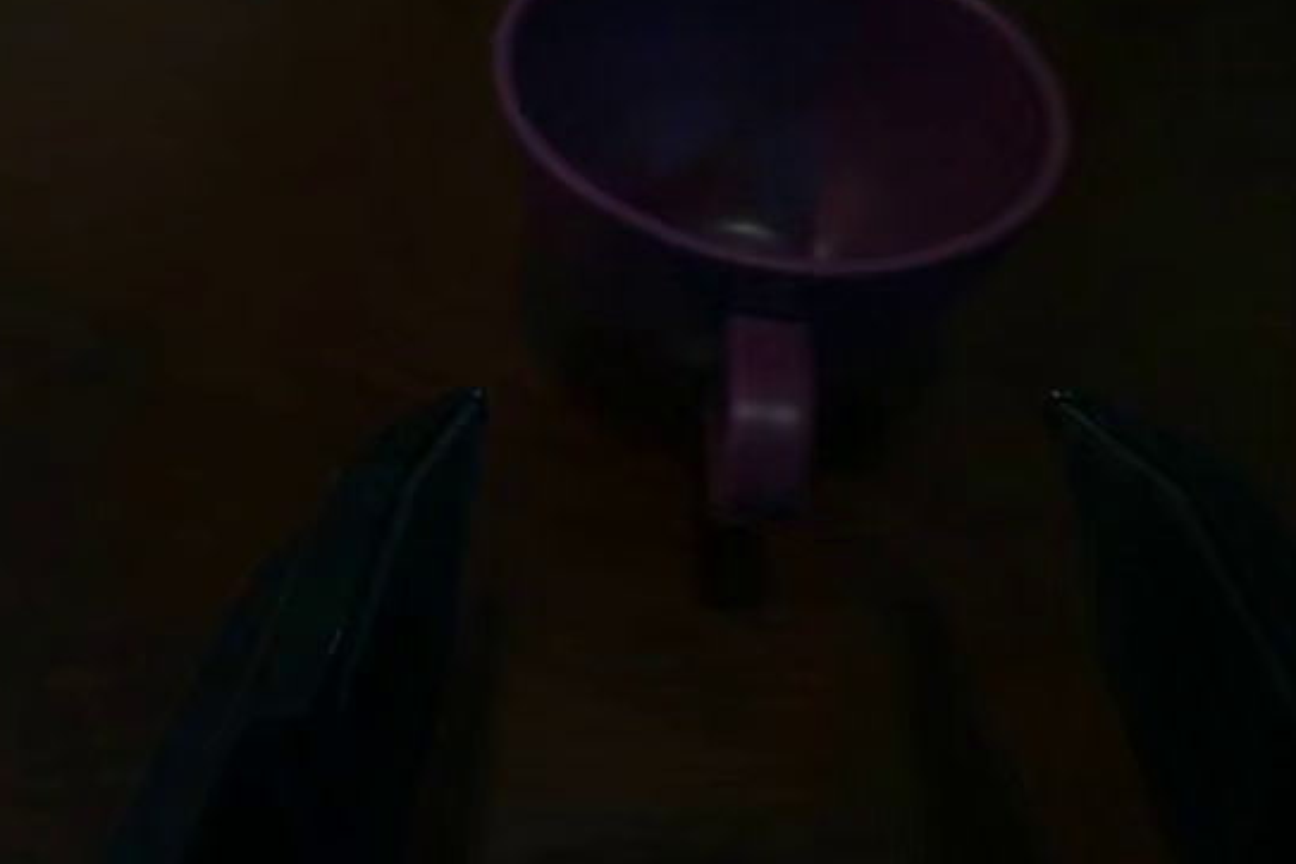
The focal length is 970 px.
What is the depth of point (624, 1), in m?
0.186
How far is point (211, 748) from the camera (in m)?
0.064
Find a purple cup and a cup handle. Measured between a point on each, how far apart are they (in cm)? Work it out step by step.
Purple cup: pixel (786, 137), depth ≈ 20.5 cm
Cup handle: pixel (764, 416), depth ≈ 12.6 cm
Gap across the image ≈ 5.1 cm
Depth gap = 20.5 - 12.6 = 7.9 cm
Distance = sqrt(gap across the image^2 + depth gap^2) = sqrt(5.1^2 + 7.9^2) = 9.4 cm
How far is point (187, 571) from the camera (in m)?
0.150
